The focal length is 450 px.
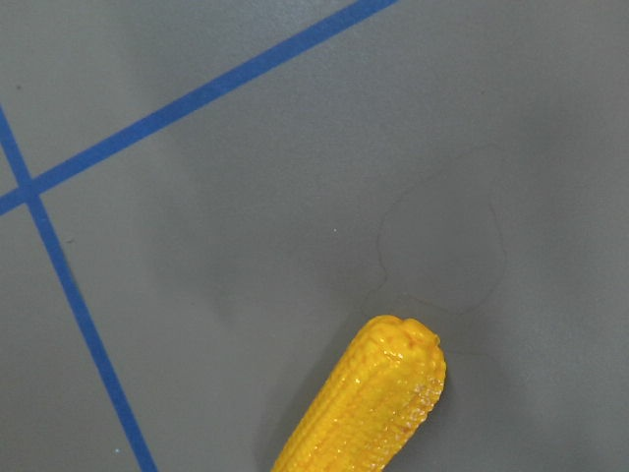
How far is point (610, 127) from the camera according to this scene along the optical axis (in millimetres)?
217

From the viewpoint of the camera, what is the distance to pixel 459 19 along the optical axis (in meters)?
0.225

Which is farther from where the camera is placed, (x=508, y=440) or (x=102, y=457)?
(x=102, y=457)

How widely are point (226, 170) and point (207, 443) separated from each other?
0.517ft

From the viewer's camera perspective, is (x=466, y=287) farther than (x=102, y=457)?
No

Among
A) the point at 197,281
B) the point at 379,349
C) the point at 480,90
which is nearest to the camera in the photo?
the point at 379,349

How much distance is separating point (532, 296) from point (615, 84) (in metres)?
0.109

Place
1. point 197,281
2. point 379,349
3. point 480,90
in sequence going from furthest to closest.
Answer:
point 197,281
point 480,90
point 379,349

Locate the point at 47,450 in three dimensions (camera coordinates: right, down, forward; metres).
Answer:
(-0.166, 0.134, 0.280)

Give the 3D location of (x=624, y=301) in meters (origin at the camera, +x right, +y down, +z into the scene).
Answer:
(0.152, 0.033, 0.221)

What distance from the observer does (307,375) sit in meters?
0.250

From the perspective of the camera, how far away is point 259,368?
25.4 centimetres

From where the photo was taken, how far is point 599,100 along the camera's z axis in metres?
0.217

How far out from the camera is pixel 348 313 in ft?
0.800

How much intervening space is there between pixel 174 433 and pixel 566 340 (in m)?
0.221

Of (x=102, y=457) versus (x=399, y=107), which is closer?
(x=399, y=107)

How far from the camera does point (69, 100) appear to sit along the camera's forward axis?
0.860 feet

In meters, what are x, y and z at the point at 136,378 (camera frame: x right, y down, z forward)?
(-0.105, 0.085, 0.267)

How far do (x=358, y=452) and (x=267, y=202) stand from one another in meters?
0.133

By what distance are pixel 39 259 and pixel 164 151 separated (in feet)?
0.338

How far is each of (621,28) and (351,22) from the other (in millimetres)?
129

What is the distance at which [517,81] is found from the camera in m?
0.223

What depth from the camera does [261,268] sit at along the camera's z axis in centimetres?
25.0
